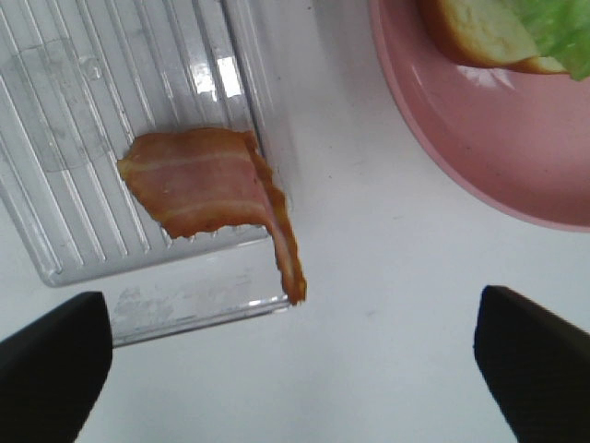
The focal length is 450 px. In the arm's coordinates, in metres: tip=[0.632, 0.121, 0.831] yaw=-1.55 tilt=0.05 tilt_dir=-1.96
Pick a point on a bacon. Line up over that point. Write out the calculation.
Bacon: at (201, 180)
Where the gripper would land: (290, 293)
Error right in the picture ≈ -0.035 m
Error up in the picture ≈ 0.007 m
Picture right, in the arm's axes = (cos(yaw), sin(yaw)) = (cos(-1.55), sin(-1.55)) = (0.021, -1.000)
Picture up, in the arm's axes = (-sin(yaw), cos(yaw)) = (1.000, 0.021)
Move = error right × picture right + error up × picture up = -0.035 × (0.021, -1.000) + 0.007 × (1.000, 0.021) = (0.006, 0.035) m
Target = tip + move = (0.632, 0.121) + (0.006, 0.035) = (0.638, 0.156) m
Length of the move = √(0.006² + 0.035²) = 0.036 m
Lined up before the move (within 0.02 m)? 0.036 ≥ 0.02, so no
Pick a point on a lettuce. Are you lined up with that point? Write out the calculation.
Lettuce: at (558, 23)
Where the gripper would land: (290, 293)
Error right in the picture ≈ 0.097 m
Error up in the picture ≈ 0.075 m
Picture right, in the arm's axes = (cos(yaw), sin(yaw)) = (cos(-1.55), sin(-1.55)) = (0.021, -1.000)
Picture up, in the arm's axes = (-sin(yaw), cos(yaw)) = (1.000, 0.021)
Move = error right × picture right + error up × picture up = 0.097 × (0.021, -1.000) + 0.075 × (1.000, 0.021) = (0.077, -0.095) m
Target = tip + move = (0.632, 0.121) + (0.077, -0.095) = (0.709, 0.026) m
Length of the move = √(0.077² + (-0.095)²) = 0.122 m
Lined up (within 0.02 m)? 0.122 ≥ 0.02, so no
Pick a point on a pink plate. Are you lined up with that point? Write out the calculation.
Pink plate: at (507, 133)
Where the gripper would land: (290, 293)
Error right in the picture ≈ 0.100 m
Error up in the picture ≈ 0.030 m
Picture right, in the arm's axes = (cos(yaw), sin(yaw)) = (cos(-1.55), sin(-1.55)) = (0.021, -1.000)
Picture up, in the arm's axes = (-sin(yaw), cos(yaw)) = (1.000, 0.021)
Move = error right × picture right + error up × picture up = 0.100 × (0.021, -1.000) + 0.030 × (1.000, 0.021) = (0.032, -0.099) m
Target = tip + move = (0.632, 0.121) + (0.032, -0.099) = (0.664, 0.022) m
Length of the move = √(0.032² + (-0.099)²) = 0.104 m
Lined up (within 0.02 m)? 0.104 ≥ 0.02, so no
